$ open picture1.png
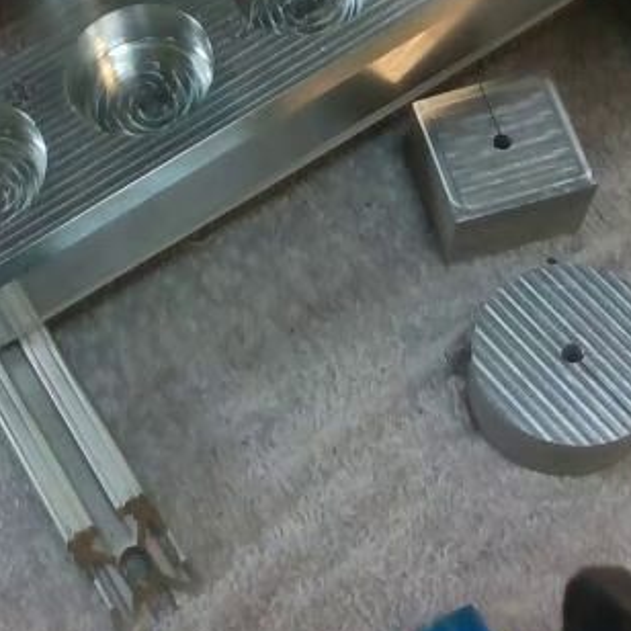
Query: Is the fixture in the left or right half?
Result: left
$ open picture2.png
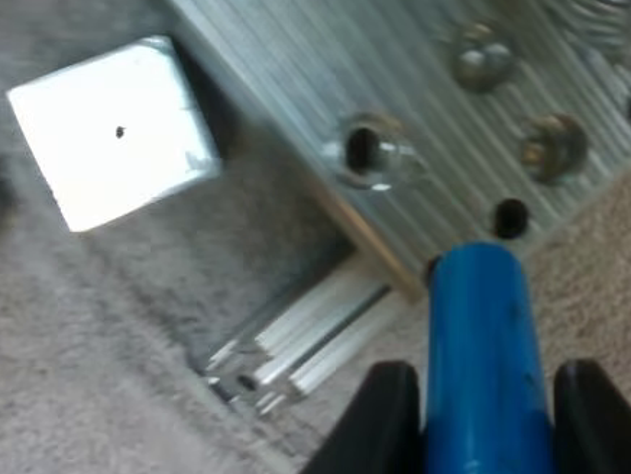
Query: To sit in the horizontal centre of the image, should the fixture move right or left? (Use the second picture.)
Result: left
